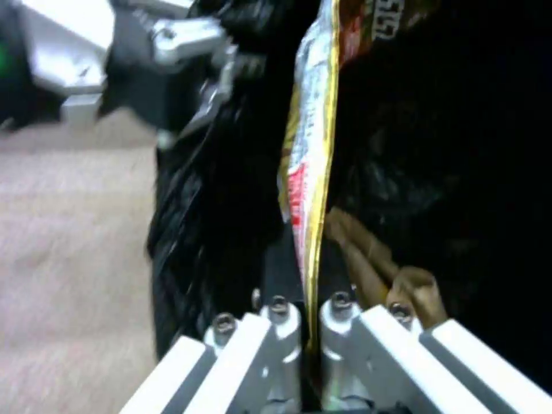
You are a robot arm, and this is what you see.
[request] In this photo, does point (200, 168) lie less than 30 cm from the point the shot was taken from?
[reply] Yes.
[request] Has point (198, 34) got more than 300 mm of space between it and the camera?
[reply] No.
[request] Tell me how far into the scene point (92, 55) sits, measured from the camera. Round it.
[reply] Estimated at 12 cm.
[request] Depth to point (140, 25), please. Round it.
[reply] I'd estimate 13 cm.
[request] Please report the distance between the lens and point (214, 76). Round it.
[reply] It's 16 cm away.
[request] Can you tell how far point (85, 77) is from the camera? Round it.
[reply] Close to 13 cm.
